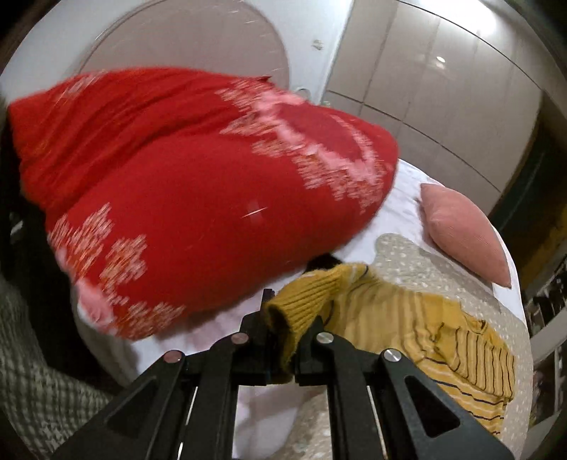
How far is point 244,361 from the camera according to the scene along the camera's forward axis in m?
0.071

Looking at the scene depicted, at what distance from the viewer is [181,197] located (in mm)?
181

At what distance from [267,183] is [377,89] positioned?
210.4cm

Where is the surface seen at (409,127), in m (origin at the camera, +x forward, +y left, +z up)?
(1.593, -1.197, 1.021)

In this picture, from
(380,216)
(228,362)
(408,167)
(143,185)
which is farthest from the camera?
(408,167)

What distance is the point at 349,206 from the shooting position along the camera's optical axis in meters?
0.333

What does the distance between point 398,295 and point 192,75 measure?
55.6cm

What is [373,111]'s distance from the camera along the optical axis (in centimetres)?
171.0

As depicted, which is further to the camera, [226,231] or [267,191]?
[267,191]

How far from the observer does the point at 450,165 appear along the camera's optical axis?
1.506m

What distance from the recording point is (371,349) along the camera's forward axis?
0.898 ft

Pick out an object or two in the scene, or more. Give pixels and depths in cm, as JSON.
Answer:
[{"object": "big red patterned pillow", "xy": [197, 197], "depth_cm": 18.8}]

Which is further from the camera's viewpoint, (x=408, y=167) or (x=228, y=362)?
(x=408, y=167)

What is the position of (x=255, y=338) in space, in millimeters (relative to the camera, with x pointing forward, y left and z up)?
(84, 11, -42)

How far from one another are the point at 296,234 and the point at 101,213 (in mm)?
218

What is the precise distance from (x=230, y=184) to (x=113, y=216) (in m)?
0.119

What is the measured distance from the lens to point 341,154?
35.4 centimetres

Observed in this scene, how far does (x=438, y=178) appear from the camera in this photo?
1645 mm
